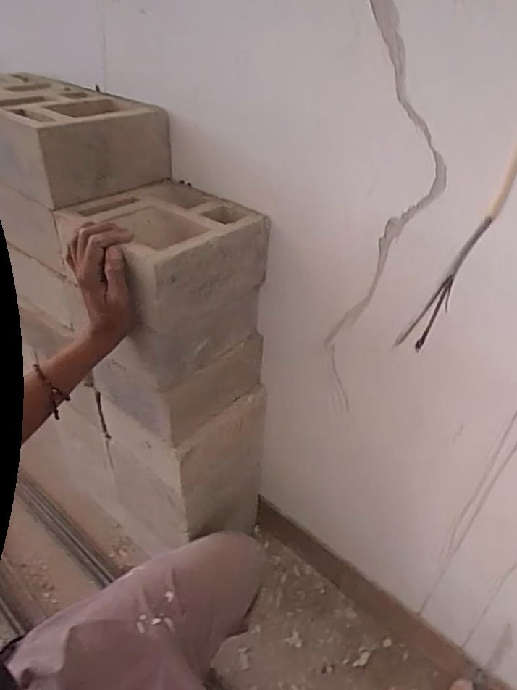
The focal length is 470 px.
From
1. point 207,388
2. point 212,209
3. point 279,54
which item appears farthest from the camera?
point 207,388

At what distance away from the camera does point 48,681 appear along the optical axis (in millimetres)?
537

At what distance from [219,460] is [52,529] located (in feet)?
1.563

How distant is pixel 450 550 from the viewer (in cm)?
68.4

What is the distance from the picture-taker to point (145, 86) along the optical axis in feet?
2.279

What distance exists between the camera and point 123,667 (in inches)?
22.02

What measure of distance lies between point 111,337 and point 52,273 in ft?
0.636

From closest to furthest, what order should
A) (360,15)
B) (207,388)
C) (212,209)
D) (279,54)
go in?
(360,15), (279,54), (212,209), (207,388)

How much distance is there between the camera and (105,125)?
2.009ft

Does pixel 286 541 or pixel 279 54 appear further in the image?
pixel 286 541

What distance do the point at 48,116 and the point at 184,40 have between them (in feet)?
0.683

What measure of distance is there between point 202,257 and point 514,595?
61.4 centimetres

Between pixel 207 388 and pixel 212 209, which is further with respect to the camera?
pixel 207 388

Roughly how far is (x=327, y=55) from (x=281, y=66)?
64 millimetres

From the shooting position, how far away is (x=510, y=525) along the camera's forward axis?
60.1 cm

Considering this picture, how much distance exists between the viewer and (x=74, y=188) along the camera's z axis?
24.19 inches

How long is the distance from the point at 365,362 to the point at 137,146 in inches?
17.21

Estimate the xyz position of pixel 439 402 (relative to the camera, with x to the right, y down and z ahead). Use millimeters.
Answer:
(228, 72, 591)

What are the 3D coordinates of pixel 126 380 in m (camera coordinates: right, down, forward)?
(-0.191, 0.051, 0.678)

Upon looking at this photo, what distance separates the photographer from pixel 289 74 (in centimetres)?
55.8

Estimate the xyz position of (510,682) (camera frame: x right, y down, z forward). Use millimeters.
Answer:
(376, 504, 702)

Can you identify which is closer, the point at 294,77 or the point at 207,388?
the point at 294,77

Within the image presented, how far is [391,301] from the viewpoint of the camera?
0.576 m
